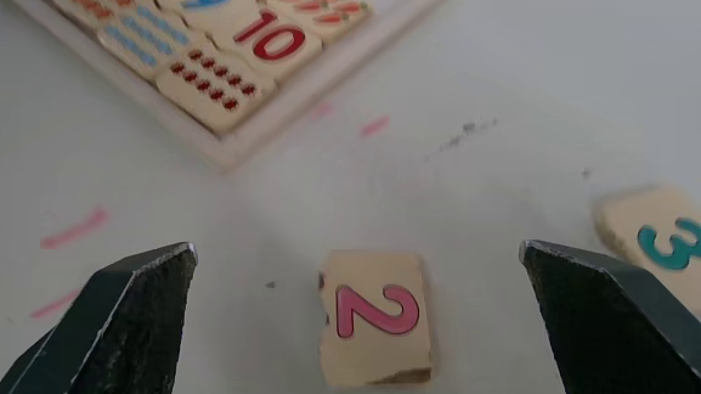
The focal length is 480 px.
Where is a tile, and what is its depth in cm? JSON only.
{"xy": [376, 342], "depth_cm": 11.8}
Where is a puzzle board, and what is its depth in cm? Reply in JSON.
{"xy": [227, 34], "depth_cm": 17.8}
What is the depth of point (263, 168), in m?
0.15
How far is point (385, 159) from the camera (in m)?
0.15
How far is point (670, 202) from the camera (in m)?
0.14
